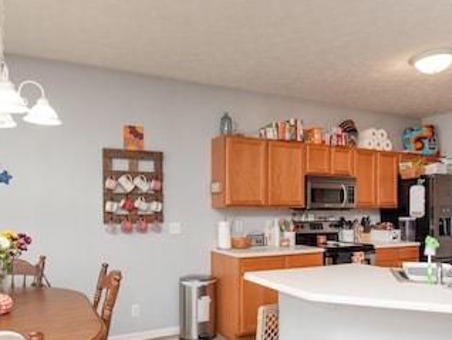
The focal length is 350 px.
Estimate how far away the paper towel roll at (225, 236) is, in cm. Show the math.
Endpoints: (224, 219), (224, 249)
Physical span ≈ 32.3 cm
Span in pixels = 249 - 219 = 30 px
Depth = focal length × physical span / span in pixels = 350 × 32.3 / 30 = 376.8 cm
